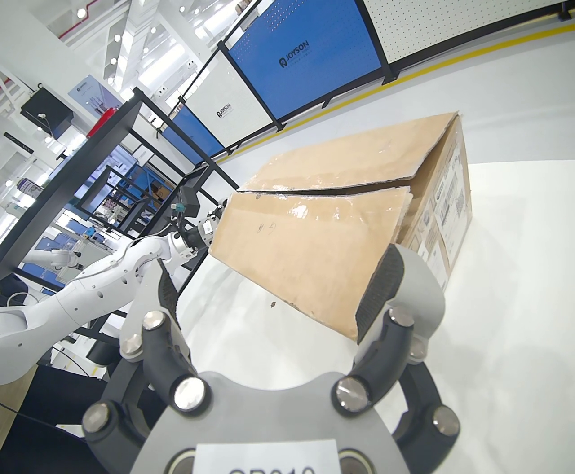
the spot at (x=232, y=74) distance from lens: 8.2 ft.
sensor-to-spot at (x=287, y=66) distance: 7.1 ft.
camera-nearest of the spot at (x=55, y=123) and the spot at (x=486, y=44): The spot at (x=486, y=44).
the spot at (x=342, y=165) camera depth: 0.8 ft.
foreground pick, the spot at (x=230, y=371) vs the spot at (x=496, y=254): The spot at (x=496, y=254).
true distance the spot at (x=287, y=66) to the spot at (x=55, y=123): 10.2 ft.
